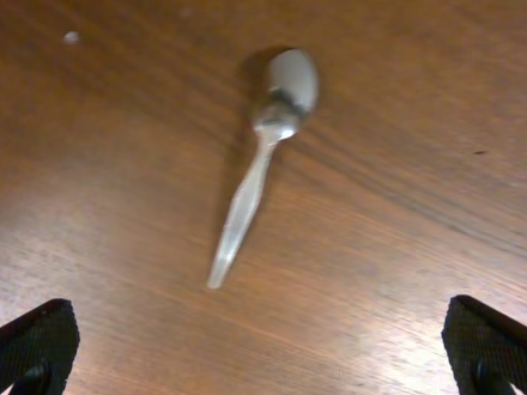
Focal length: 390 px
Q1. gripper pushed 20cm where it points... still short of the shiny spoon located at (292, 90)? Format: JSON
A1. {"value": false}

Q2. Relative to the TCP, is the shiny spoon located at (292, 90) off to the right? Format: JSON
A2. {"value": true}

